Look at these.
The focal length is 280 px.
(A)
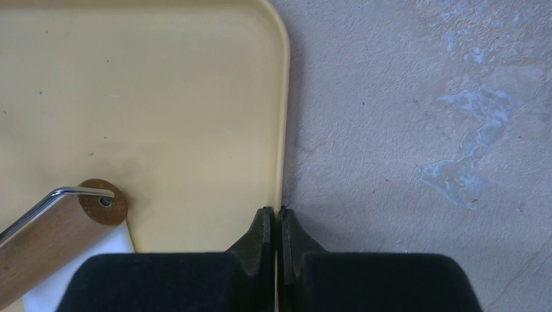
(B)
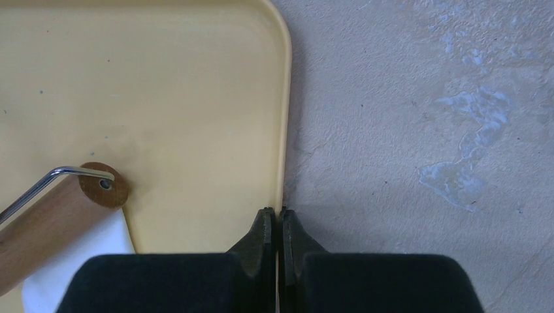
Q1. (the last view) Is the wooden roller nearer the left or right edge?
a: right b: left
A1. b: left

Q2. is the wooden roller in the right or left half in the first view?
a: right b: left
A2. b: left

